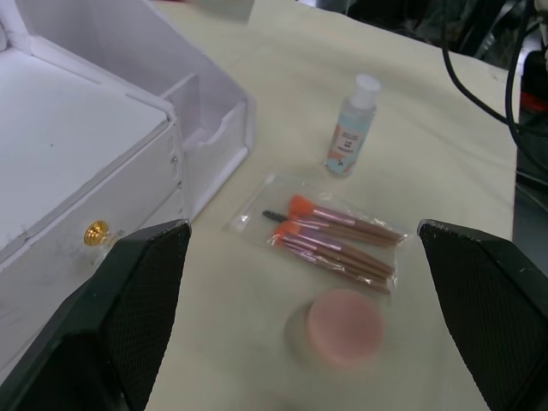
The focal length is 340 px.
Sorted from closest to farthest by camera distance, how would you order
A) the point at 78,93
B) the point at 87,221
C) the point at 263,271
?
the point at 87,221 < the point at 78,93 < the point at 263,271

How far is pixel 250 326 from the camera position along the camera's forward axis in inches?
9.73

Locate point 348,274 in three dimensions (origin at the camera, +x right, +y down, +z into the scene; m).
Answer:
(0.062, 0.059, 0.281)

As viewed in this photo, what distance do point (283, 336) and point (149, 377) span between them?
0.187 meters

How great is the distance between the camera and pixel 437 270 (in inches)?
3.58

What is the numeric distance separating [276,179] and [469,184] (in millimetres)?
221

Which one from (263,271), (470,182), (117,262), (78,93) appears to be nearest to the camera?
(117,262)

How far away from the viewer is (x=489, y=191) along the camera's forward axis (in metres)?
0.375

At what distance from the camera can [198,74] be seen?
1.004 ft

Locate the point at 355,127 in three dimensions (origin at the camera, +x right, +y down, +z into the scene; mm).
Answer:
(76, -71, 310)

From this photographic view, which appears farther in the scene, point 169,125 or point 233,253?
point 233,253

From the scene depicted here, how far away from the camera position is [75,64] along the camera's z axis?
0.218 meters

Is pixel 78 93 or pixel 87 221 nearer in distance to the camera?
pixel 87 221

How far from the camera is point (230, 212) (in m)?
0.318

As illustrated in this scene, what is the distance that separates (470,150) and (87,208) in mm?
432

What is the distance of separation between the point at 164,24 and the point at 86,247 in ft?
0.707

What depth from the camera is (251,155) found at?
376mm

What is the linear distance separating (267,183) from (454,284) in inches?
10.77

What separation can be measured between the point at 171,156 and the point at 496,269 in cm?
18.7

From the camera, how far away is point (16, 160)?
17.4cm

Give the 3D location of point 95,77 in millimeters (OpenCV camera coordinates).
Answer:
(-115, -82, 217)

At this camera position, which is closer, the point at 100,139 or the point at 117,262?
the point at 117,262

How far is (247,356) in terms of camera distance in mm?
232
